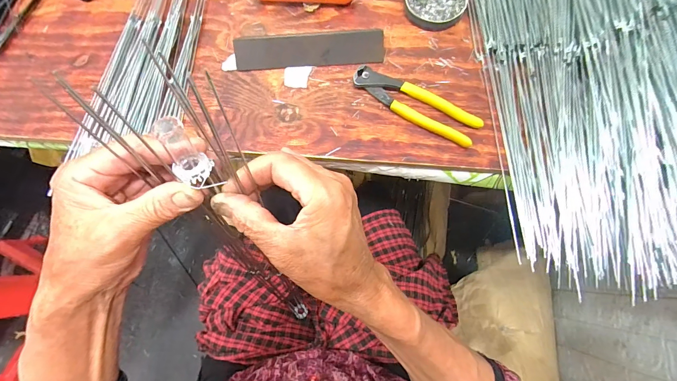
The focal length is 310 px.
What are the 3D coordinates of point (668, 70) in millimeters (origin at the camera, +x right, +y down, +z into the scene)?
(364, -132, 344)

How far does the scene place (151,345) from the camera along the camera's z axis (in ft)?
3.282

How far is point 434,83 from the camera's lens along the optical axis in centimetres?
40.3

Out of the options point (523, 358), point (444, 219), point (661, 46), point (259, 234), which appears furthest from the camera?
point (444, 219)

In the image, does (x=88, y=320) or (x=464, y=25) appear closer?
(x=88, y=320)

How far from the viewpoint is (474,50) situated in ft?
1.350

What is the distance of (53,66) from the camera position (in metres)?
0.434

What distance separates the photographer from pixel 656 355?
634 millimetres

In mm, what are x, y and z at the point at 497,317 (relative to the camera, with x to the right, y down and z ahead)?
(392, 314, 767)

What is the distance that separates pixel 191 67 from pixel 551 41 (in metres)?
0.462

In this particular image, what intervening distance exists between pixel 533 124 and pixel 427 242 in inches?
27.33

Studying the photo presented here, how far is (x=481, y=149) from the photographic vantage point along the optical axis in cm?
37.7

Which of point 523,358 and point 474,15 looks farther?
point 523,358

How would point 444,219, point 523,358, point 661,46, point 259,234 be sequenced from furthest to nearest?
point 444,219, point 523,358, point 661,46, point 259,234

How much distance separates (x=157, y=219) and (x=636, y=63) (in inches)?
19.72

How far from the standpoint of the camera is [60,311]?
207 mm

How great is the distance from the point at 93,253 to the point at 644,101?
529 millimetres

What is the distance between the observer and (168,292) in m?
1.049

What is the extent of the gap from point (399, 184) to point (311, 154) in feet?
2.363

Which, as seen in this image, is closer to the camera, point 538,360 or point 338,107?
point 338,107

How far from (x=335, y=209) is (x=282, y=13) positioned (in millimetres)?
368

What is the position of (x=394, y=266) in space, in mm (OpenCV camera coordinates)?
(94, 127, 522)

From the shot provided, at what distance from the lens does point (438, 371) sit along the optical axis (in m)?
0.241
